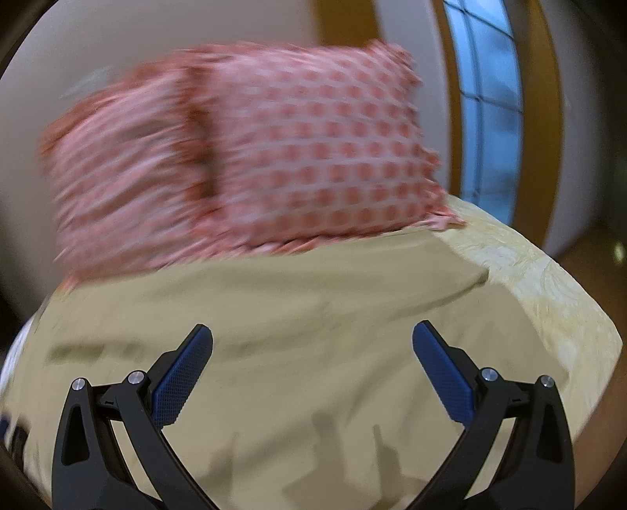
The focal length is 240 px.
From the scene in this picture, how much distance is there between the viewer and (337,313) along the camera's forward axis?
0.912 feet

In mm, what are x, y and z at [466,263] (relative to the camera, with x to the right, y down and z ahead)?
(222, 10, 303)

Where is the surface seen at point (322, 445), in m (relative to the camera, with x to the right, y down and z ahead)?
(0.007, 0.151, 0.152)

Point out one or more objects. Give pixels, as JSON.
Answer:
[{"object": "pale yellow bedspread", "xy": [549, 290]}, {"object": "window", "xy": [486, 97]}]

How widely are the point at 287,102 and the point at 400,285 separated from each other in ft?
1.028

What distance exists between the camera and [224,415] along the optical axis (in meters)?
0.176

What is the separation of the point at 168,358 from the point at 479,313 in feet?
0.958

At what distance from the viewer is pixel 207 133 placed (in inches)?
16.00

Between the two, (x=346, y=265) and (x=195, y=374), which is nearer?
(x=195, y=374)

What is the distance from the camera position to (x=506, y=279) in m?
0.261

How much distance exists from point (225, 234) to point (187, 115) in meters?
0.247

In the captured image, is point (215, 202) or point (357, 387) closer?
point (357, 387)

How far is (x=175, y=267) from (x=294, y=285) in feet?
0.726

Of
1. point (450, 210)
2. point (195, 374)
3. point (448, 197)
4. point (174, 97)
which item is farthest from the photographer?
point (448, 197)

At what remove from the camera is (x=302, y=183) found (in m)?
0.350

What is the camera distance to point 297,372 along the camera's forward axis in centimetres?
21.5

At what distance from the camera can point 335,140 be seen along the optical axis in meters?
0.333

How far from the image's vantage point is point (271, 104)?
1.035ft
